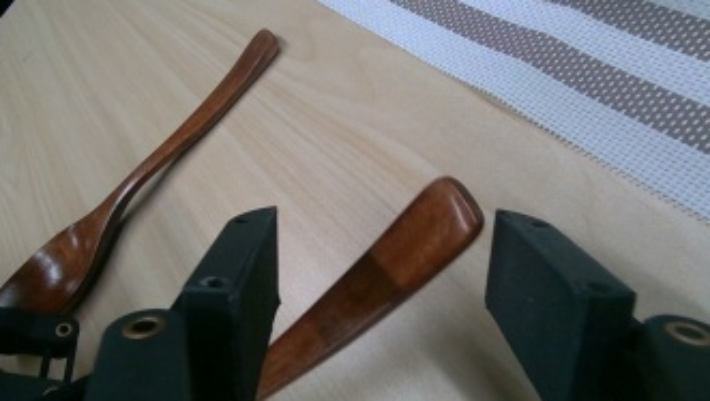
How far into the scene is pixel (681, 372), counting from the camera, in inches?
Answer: roughly 2.3 in
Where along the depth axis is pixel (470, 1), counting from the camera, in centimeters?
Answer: roughly 17.3 cm
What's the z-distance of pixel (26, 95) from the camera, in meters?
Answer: roughly 0.317 m
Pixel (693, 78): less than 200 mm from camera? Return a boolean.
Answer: true
